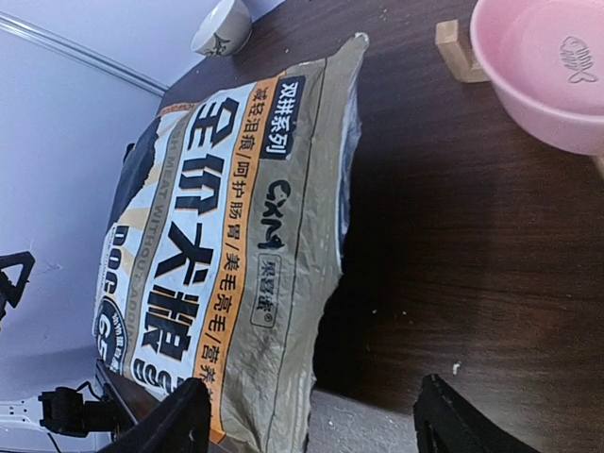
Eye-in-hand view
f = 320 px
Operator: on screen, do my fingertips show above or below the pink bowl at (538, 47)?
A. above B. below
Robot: B.
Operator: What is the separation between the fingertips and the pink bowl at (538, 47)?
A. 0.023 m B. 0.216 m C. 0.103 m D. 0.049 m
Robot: B.
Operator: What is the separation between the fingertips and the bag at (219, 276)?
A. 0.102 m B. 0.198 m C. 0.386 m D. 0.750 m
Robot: A.
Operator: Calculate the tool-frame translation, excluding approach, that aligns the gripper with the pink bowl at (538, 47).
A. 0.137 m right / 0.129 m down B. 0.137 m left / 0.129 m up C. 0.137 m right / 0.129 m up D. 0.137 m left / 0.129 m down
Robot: C.
